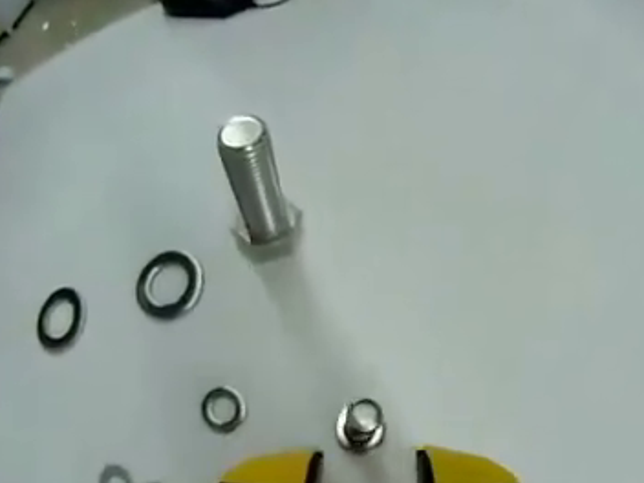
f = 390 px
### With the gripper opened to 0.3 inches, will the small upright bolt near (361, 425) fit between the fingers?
No

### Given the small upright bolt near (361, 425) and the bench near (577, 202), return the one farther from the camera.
The bench

